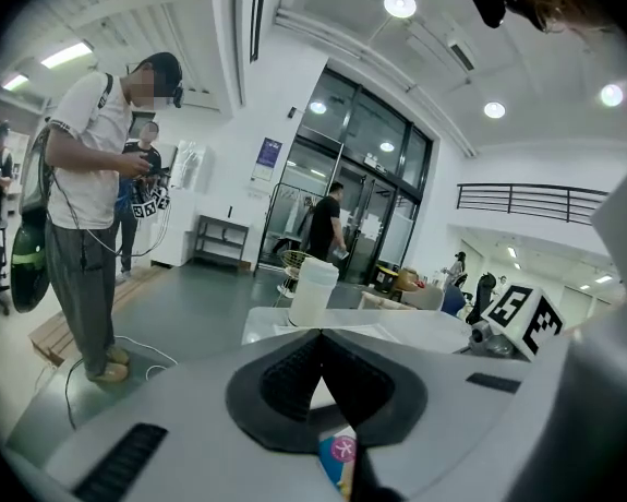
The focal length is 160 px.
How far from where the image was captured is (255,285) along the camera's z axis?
2.134 metres

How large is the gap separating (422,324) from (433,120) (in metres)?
5.027

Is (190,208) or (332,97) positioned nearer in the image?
(190,208)

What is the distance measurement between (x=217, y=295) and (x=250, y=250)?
1.006 metres

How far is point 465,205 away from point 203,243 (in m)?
6.040

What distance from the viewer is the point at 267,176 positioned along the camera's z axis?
2338 mm

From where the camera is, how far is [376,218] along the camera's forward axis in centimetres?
345.0

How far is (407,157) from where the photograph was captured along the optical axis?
3398 millimetres

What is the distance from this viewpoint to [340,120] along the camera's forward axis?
2743mm

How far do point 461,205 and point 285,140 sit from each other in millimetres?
4755

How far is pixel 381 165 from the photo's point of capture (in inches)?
121.60

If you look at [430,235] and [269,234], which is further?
[430,235]

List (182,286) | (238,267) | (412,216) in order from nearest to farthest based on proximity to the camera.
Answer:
(182,286) → (238,267) → (412,216)

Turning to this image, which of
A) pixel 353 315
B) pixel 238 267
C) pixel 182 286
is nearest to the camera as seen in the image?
pixel 353 315

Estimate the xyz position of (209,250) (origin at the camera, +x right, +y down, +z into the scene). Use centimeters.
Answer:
(-156.3, -0.7, 226.9)

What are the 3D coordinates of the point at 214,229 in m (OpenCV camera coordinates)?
(-1.455, -0.310, 2.212)

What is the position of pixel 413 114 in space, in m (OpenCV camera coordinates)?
(2.342, -3.250, 2.827)

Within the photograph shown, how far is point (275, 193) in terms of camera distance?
2451 millimetres

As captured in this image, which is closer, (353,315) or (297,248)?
(353,315)

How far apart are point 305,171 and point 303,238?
1211mm

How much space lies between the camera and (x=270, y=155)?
7.478ft

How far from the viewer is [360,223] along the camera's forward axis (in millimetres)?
3343

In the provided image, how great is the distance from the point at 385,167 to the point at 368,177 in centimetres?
59.2
